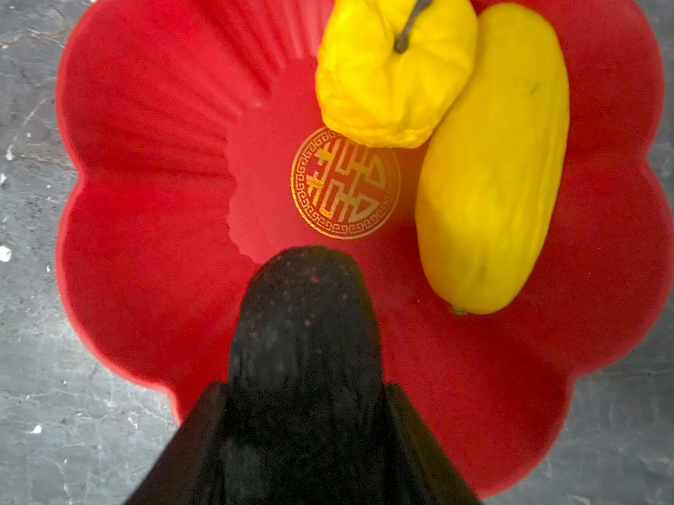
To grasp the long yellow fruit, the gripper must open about 5 centimetres.
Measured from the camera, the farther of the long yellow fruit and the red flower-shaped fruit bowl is the red flower-shaped fruit bowl.
